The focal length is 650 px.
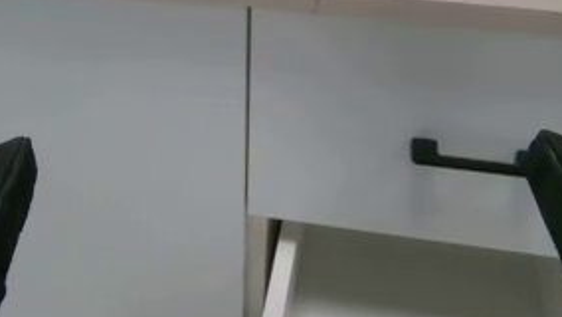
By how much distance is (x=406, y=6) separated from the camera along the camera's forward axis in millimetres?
442

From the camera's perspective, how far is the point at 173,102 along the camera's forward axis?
534 mm

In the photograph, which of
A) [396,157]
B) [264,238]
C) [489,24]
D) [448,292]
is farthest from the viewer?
[448,292]

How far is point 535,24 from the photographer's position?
43.8 cm

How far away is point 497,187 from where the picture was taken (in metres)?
0.543

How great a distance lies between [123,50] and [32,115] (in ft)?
0.392

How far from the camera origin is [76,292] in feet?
2.328

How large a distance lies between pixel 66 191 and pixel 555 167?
555 millimetres

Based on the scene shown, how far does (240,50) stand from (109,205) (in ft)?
0.726

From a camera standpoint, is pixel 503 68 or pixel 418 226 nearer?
pixel 503 68

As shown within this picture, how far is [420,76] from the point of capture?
0.491 meters

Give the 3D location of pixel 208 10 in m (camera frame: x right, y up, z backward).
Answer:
(-0.054, 0.107, -0.479)

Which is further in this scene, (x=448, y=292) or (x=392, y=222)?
(x=448, y=292)

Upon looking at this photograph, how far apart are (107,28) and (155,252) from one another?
0.814 feet

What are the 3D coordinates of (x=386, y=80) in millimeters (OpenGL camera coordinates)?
(79, 58, -497)

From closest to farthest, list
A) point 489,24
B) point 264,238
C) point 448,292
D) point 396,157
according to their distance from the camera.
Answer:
point 489,24, point 396,157, point 264,238, point 448,292

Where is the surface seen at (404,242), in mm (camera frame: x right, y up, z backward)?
(152, -106, -808)

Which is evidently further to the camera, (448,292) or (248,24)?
(448,292)

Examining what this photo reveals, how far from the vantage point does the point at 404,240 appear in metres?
0.811

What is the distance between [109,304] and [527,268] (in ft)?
1.629

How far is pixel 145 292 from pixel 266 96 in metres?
0.294

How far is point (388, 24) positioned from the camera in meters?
0.468

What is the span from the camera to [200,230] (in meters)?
0.622
